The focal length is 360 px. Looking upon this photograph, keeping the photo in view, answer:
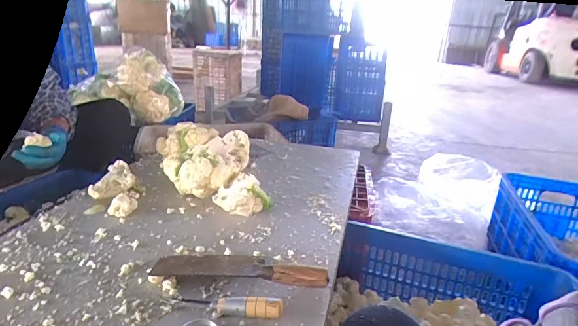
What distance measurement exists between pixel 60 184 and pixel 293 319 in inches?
30.18

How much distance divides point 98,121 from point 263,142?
0.58 metres

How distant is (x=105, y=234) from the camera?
66.1 centimetres

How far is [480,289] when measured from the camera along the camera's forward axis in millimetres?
740

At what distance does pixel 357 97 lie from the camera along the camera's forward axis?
2404 millimetres

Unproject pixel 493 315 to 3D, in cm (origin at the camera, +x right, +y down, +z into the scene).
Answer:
(41.6, 30.9, 73.9)

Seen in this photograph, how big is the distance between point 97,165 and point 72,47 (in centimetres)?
124.4

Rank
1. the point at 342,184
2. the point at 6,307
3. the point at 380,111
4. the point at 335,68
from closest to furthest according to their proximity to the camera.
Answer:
the point at 6,307 → the point at 342,184 → the point at 335,68 → the point at 380,111

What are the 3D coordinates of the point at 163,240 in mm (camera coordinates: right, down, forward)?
(-227, 140, 656)

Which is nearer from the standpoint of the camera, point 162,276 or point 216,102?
point 162,276

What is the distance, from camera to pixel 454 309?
72.8 centimetres

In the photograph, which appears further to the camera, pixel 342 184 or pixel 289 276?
pixel 342 184

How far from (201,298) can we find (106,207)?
0.34 meters

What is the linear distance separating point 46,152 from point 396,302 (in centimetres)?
83.4

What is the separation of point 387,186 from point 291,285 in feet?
2.98

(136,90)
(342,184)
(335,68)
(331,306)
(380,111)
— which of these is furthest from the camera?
(380,111)

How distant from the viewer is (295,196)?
85.1 cm

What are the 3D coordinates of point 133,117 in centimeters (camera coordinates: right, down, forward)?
(-63.2, -18.4, 147.7)

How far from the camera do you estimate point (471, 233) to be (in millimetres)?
1308

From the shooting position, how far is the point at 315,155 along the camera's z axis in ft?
3.63

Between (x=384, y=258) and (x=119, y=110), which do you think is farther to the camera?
(x=119, y=110)

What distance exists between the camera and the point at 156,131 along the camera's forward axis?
1.35 m

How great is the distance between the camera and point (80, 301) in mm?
508
